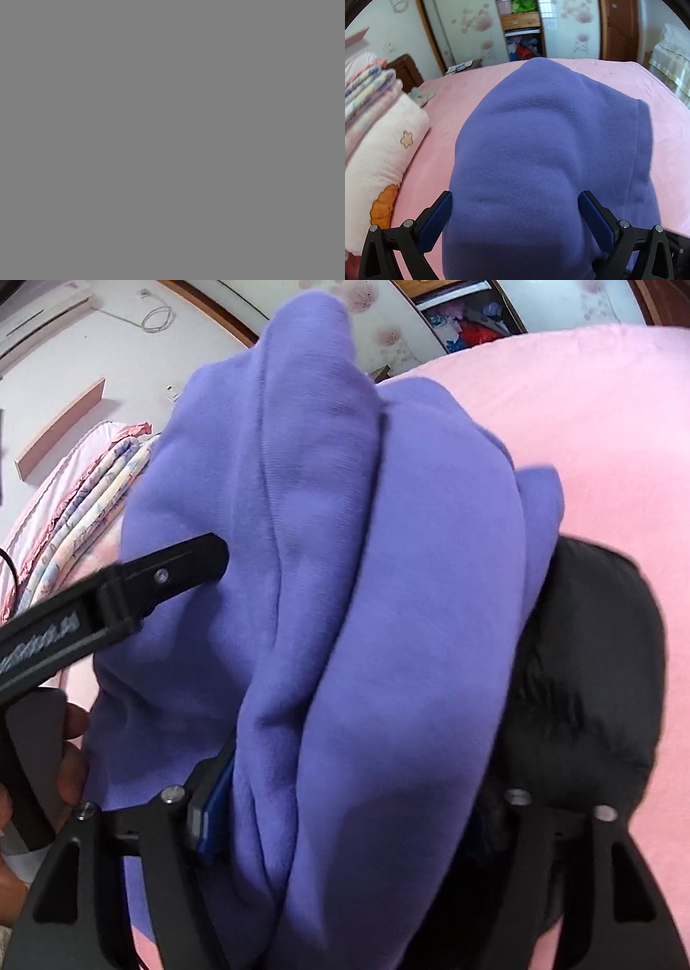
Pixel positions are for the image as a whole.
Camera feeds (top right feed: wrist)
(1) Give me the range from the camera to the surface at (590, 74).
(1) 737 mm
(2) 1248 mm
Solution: 1
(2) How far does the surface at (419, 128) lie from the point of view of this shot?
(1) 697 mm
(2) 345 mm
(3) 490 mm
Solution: 3
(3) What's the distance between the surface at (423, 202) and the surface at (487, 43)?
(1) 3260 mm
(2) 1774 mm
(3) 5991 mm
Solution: 2
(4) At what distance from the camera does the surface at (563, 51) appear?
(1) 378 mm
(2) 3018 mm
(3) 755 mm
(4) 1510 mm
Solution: 4
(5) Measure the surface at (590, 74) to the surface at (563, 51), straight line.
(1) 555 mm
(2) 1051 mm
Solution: 2
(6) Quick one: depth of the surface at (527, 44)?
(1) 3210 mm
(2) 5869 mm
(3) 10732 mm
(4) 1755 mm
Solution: 4
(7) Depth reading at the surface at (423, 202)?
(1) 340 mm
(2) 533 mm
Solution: 1
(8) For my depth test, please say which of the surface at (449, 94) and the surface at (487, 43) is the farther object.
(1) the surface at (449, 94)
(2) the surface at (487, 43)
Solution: 2
